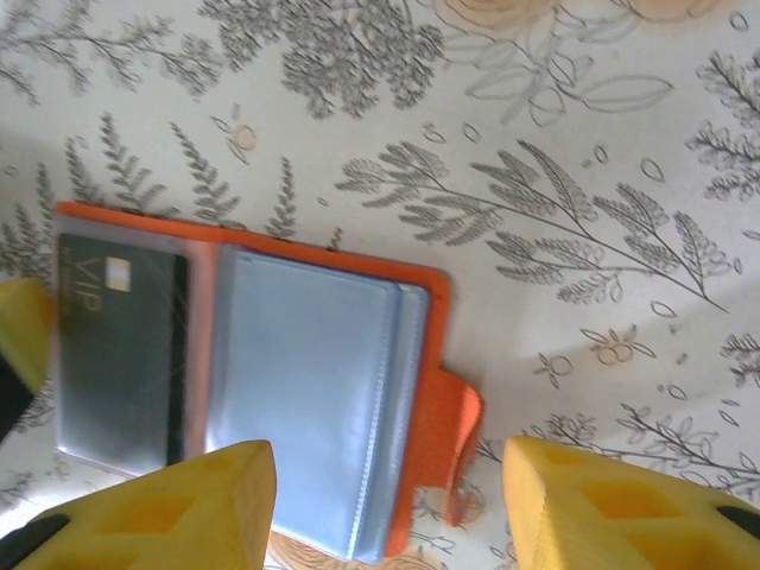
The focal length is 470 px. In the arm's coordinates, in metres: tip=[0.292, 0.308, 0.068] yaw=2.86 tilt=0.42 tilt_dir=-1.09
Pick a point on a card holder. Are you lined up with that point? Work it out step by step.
Card holder: at (436, 420)
Where the gripper would land: (435, 380)
Offset right in the image ≈ 0.001 m
Offset up in the image ≈ -0.013 m
Image right, in the arm's axes = (cos(yaw), sin(yaw)) = (cos(2.86), sin(2.86)) = (-0.961, 0.278)
Image up, in the arm's axes = (-sin(yaw), cos(yaw)) = (-0.278, -0.961)
Move = offset right × image right + offset up × image up = 0.001 × (-0.961, 0.278) + (-0.013) × (-0.278, -0.961) = (0.003, 0.013) m
Goal = tip + move = (0.292, 0.308) + (0.003, 0.013) = (0.295, 0.321) m
Distance to move = √(0.003² + 0.013²) = 0.013 m
Lined up (within 0.02 m)? 0.013 < 0.02, so yes
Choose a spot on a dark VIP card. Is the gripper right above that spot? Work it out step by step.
Dark VIP card: at (122, 293)
Where the gripper would land: (435, 380)
Offset right in the image ≈ -0.108 m
Offset up in the image ≈ 0.025 m
Image right, in the arm's axes = (cos(yaw), sin(yaw)) = (cos(2.86), sin(2.86)) = (-0.961, 0.278)
Image up, in the arm's axes = (-sin(yaw), cos(yaw)) = (-0.278, -0.961)
Move = offset right × image right + offset up × image up = -0.108 × (-0.961, 0.278) + 0.025 × (-0.278, -0.961) = (0.097, -0.054) m
Goal = tip + move = (0.292, 0.308) + (0.097, -0.054) = (0.389, 0.254) m
Distance to move = √(0.097² + (-0.054)²) = 0.111 m
Lined up (within 0.02 m)? 0.111 ≥ 0.02, so no
